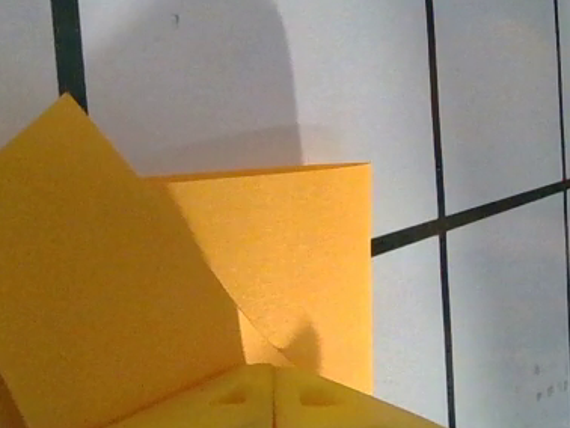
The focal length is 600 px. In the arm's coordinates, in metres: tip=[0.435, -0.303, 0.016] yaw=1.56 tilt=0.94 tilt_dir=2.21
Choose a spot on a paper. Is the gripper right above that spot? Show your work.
Paper: at (79, 269)
Where the gripper would land: (234, 389)
Offset right in the image ≈ -0.033 m
Offset up in the image ≈ 0.023 m
Image right, in the arm's axes = (cos(yaw), sin(yaw)) = (cos(1.56), sin(1.56)) = (0.011, 1.000)
Image up, in the arm's axes = (-sin(yaw), cos(yaw)) = (-1.000, 0.011)
Move = offset right × image right + offset up × image up = -0.033 × (0.011, 1.000) + 0.023 × (-1.000, 0.011) = (-0.023, -0.033) m
Goal = tip + move = (0.435, -0.303) + (-0.023, -0.033) = (0.412, -0.336) m
Distance to move = √((-0.023)² + (-0.033)²) = 0.040 m
Lined up (within 0.02 m)? 0.040 ≥ 0.02, so no
